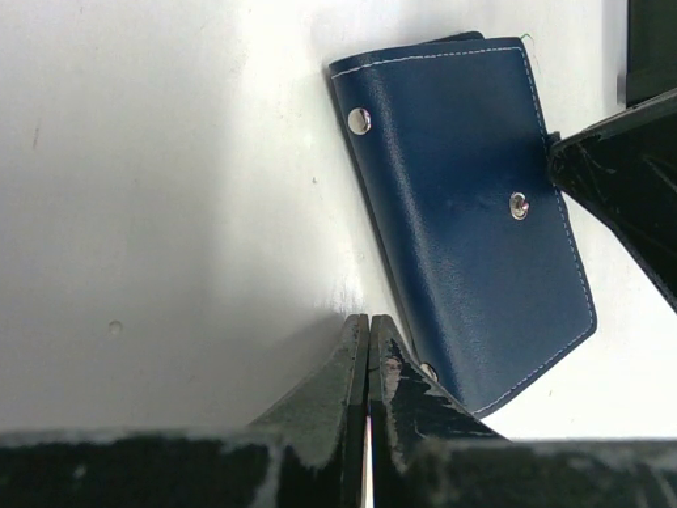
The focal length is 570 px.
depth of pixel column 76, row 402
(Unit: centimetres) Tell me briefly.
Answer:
It's about 11.0cm away.
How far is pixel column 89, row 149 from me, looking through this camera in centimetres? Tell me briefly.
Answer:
Somewhere near 11.4cm.
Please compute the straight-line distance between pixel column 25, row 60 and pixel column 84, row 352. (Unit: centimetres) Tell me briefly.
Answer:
roughly 5.5cm
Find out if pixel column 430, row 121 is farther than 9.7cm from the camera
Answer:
Yes.
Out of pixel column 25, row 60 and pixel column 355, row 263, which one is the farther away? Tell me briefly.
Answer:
It's pixel column 355, row 263.
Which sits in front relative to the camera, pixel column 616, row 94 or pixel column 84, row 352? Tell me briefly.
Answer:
That would be pixel column 84, row 352.
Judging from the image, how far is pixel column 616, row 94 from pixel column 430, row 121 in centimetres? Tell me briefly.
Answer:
roughly 15.7cm
